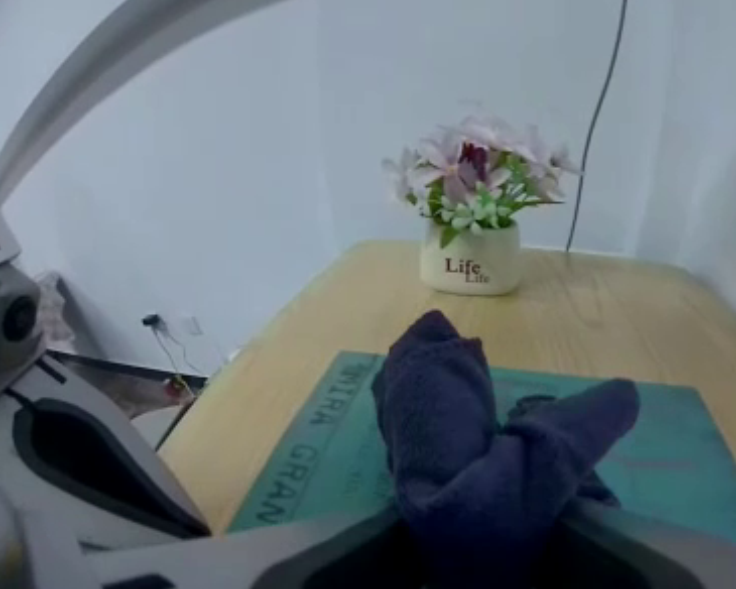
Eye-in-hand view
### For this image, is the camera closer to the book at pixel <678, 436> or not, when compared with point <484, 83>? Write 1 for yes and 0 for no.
1

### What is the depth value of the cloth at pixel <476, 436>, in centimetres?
8.7 cm

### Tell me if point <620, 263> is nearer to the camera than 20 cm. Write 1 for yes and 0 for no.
0

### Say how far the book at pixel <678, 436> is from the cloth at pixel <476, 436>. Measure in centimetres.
13.4 cm

